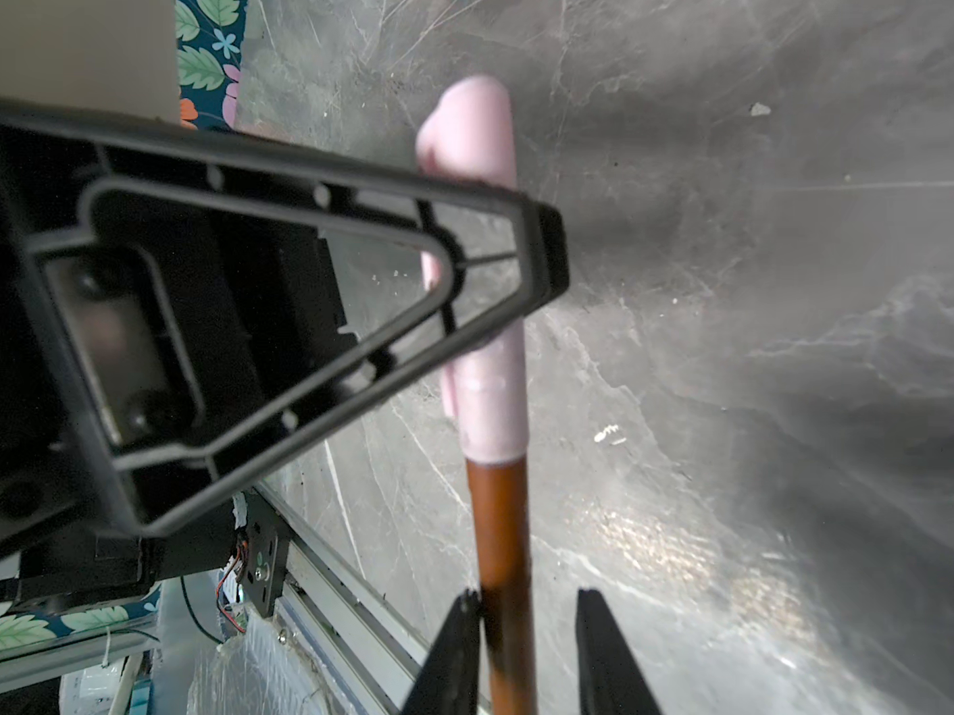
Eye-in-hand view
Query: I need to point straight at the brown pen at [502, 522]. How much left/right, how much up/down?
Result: left: 3 mm, then up: 24 mm
